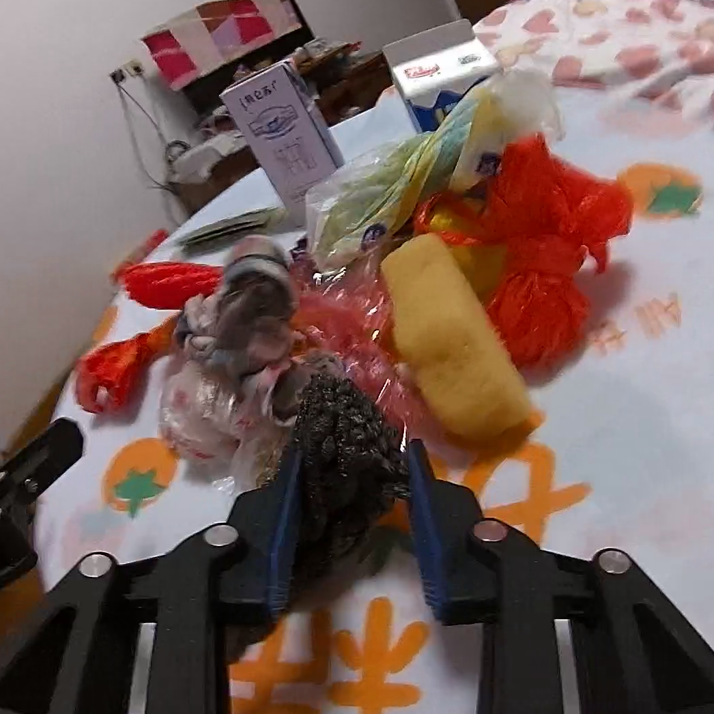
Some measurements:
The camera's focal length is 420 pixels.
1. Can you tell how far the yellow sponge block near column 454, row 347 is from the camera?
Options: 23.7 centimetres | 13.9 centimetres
13.9 centimetres
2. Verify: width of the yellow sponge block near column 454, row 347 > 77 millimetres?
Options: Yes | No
No
